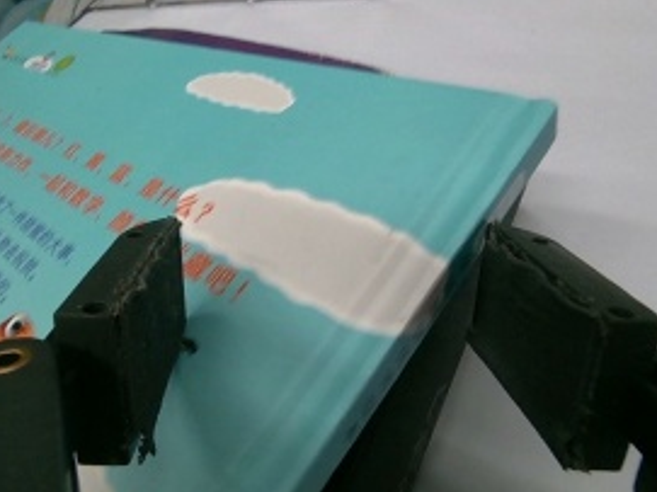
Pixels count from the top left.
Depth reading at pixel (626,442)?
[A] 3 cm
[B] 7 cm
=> [B] 7 cm
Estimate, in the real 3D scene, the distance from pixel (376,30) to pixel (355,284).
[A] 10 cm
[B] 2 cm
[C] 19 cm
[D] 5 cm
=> [C] 19 cm
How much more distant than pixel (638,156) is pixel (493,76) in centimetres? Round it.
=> 4 cm.
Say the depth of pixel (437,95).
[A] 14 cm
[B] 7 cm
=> [A] 14 cm
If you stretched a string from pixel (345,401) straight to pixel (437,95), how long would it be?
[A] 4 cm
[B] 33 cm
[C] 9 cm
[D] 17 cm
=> [C] 9 cm
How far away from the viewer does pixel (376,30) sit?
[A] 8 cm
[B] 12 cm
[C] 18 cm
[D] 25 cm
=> [D] 25 cm
